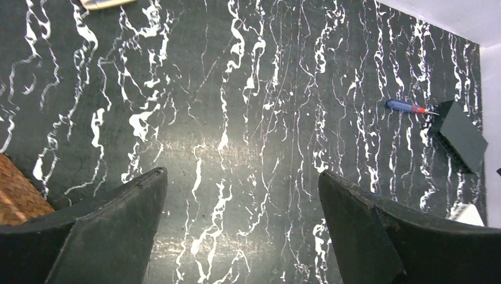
In this image, the woven tray seen at <23, 203> sits on the gripper's left.
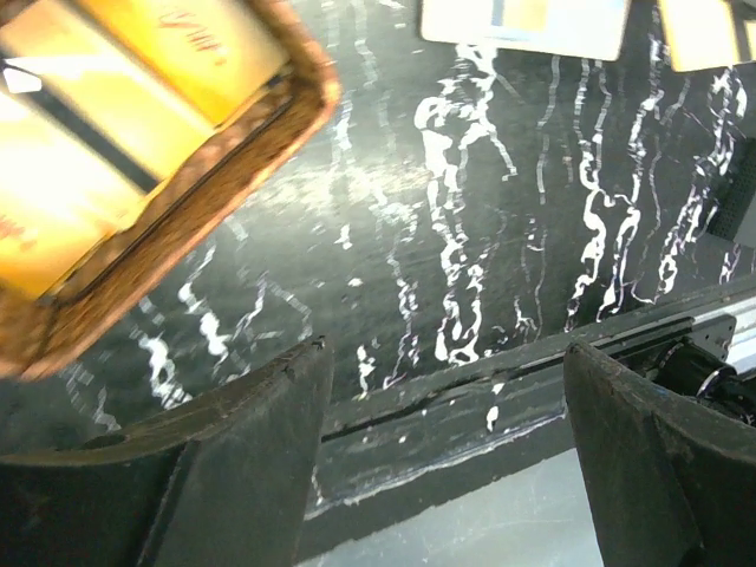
In this image, the brown woven tray seen at <26, 337> sits on the gripper's left.
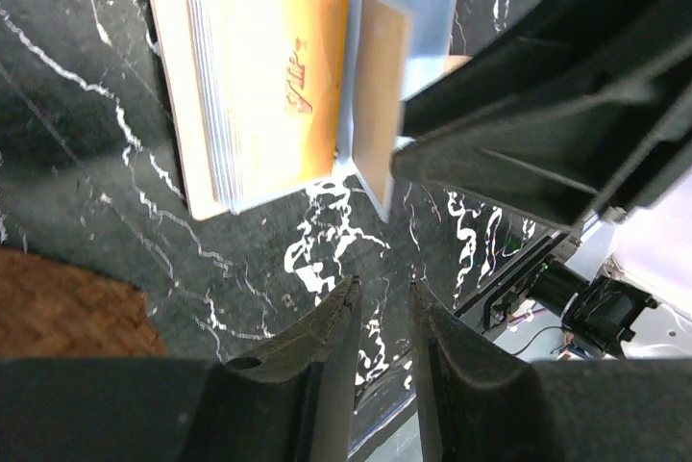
In this image, the brown woven tray seen at <64, 312> sits on the gripper's left.
